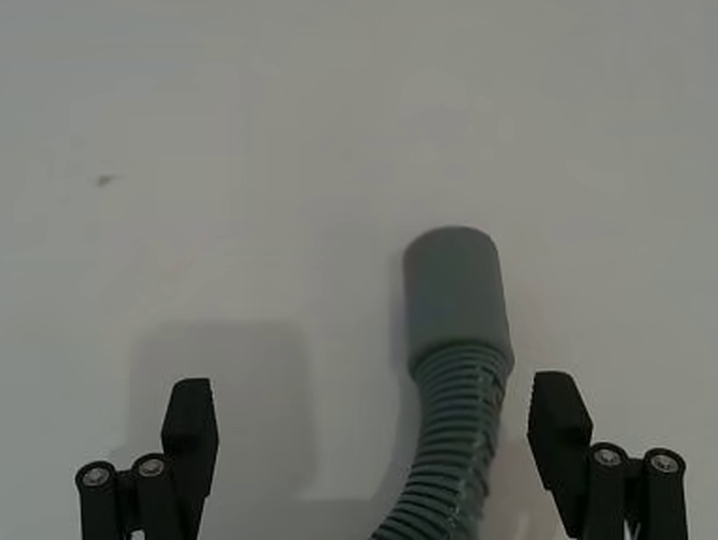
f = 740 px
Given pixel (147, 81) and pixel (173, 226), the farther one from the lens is pixel (147, 81).
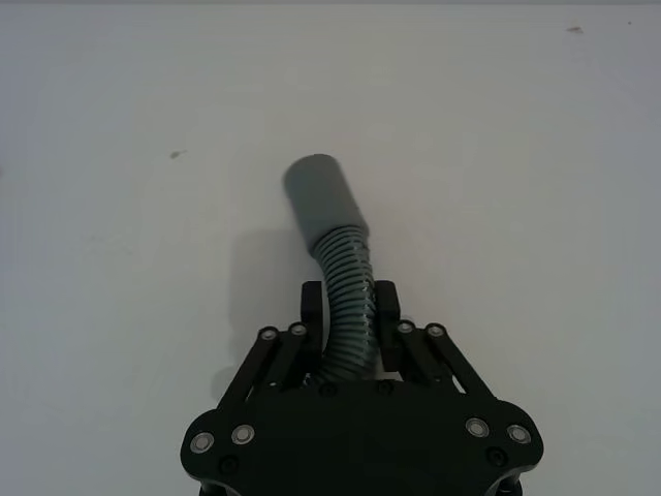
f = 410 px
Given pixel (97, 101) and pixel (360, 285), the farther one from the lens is pixel (97, 101).
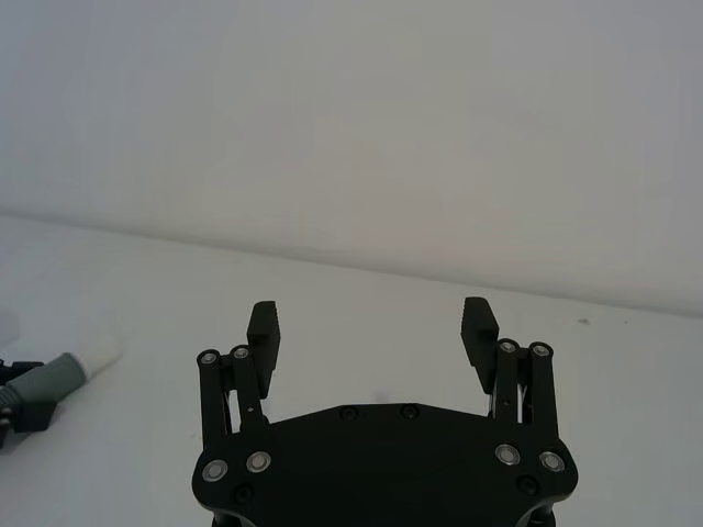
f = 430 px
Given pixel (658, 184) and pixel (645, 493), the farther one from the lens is pixel (658, 184).
